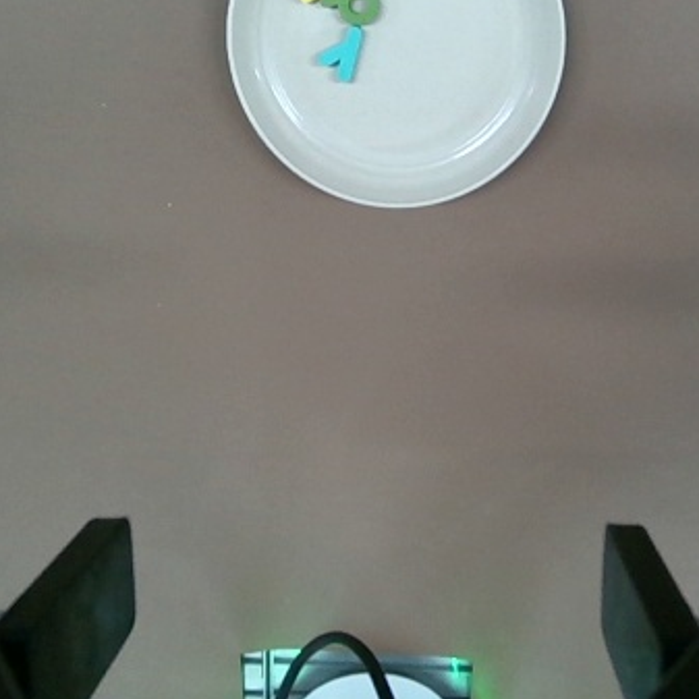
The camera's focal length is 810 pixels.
How far vertically does the beige plate at (465,102) sit from the gripper's forward line, in the gripper's own frame in centimeters? Use signs: + is up.
Answer: 11.2
Looking at the gripper, is the beige plate at (465,102) off to its left or its right?
Answer: right
How far forward of the tool tip is the beige plate at (465,102), along the tool axis in centimeters?
Answer: 35.2
